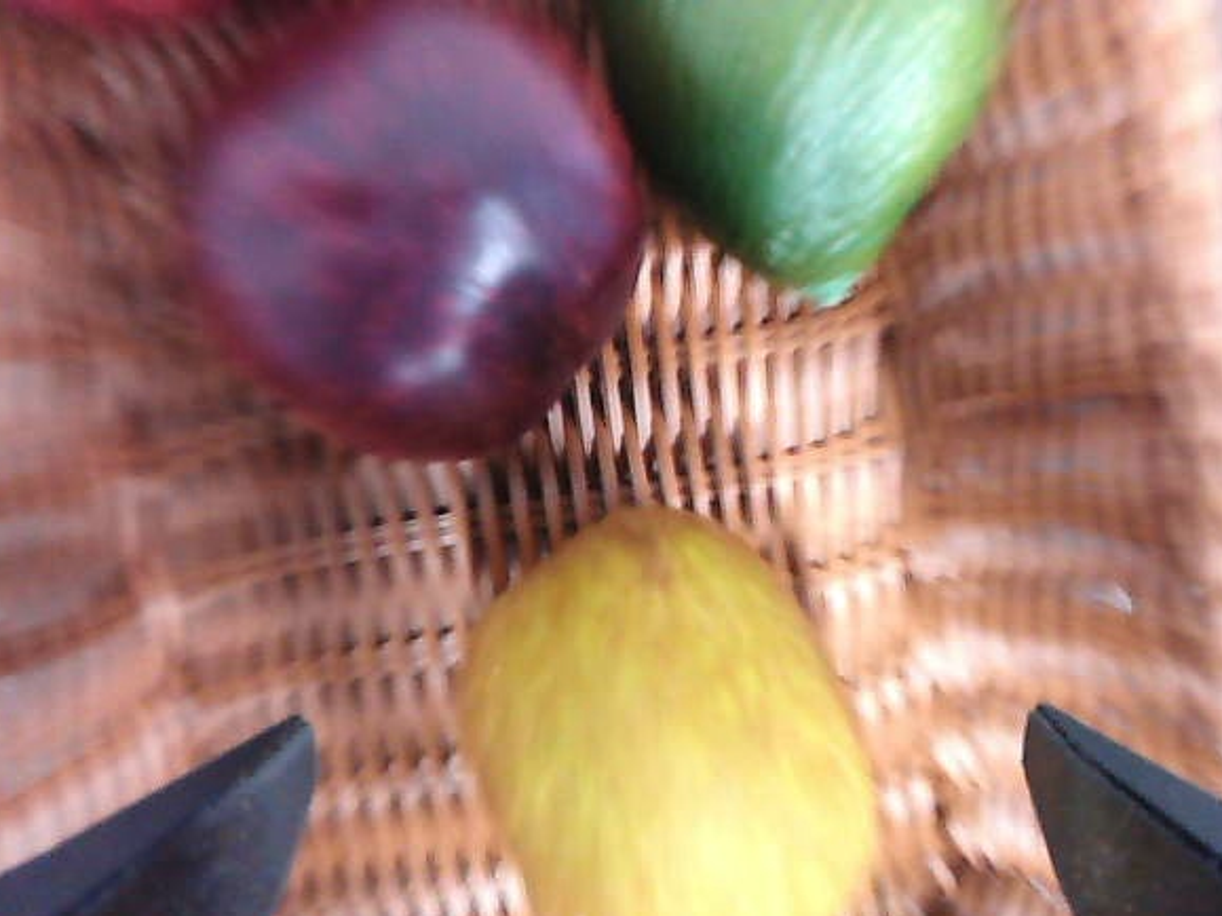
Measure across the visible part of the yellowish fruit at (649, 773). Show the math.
True span ≈ 5.4 cm
Opposite edges: (503, 843), (841, 684)
Span in the image = sqrt((841 - 503)^2 + (843 - 684)^2) = 374 px
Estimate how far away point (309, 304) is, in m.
0.106
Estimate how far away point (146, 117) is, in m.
0.152
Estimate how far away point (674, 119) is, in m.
0.126
